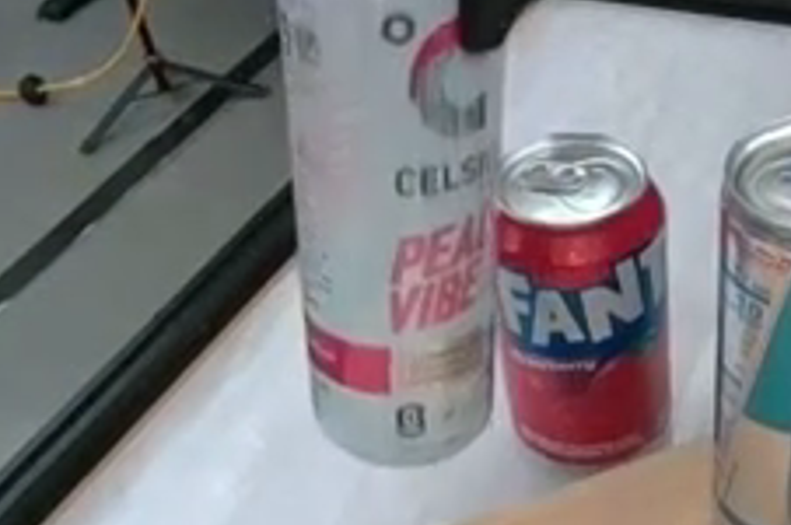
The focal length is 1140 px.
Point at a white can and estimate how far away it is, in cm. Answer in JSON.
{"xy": [393, 96], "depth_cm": 27.2}
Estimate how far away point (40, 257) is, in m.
2.05
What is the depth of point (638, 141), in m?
0.62
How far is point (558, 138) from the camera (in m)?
0.40
